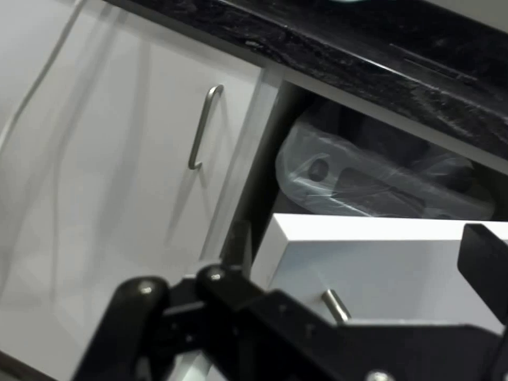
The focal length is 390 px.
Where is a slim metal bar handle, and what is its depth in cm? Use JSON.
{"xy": [217, 89], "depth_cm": 44.1}
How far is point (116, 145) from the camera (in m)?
0.517
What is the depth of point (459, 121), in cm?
41.0
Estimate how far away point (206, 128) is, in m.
0.476
